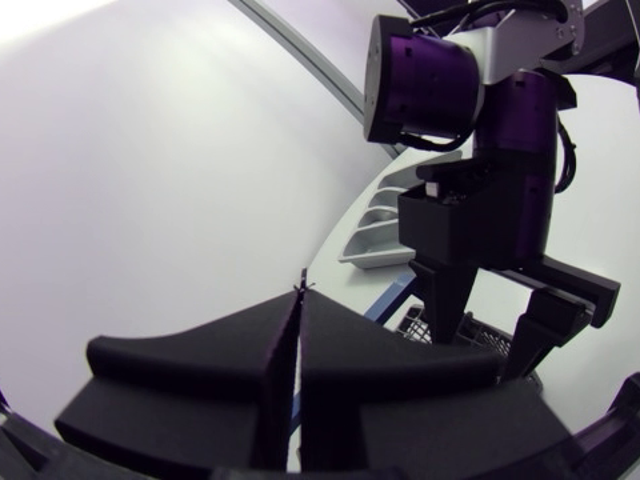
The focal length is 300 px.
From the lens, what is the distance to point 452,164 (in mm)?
129

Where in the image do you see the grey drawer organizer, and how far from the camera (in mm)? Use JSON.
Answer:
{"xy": [371, 239], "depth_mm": 684}

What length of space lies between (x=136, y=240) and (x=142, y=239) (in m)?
0.015

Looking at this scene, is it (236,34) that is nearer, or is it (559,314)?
(559,314)

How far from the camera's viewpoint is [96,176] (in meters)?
0.605

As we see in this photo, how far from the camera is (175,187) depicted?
0.738 m

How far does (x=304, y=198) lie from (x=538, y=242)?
88.8 centimetres

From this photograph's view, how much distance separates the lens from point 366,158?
1227 mm

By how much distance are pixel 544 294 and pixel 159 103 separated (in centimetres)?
95.7

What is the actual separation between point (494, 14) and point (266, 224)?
824 millimetres

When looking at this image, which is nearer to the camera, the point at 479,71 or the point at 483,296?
the point at 479,71

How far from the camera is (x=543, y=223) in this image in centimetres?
13.0

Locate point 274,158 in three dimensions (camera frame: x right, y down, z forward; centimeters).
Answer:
(-15.0, -26.7, 95.2)

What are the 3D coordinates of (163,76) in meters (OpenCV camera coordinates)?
(-0.492, -0.507, 0.756)

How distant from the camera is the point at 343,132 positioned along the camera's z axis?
3.863 feet

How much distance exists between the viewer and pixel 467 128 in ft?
0.445

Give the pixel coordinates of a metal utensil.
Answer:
(300,286)

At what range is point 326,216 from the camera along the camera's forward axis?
3.379ft

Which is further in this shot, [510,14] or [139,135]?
[139,135]
